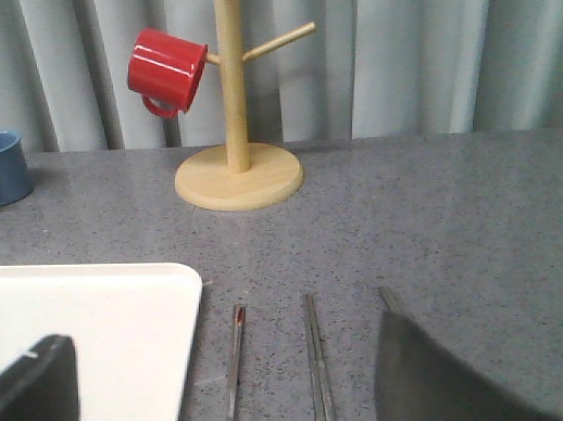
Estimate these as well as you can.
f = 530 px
The distance from the fingertips to the fork near (230,410) is 253 mm.
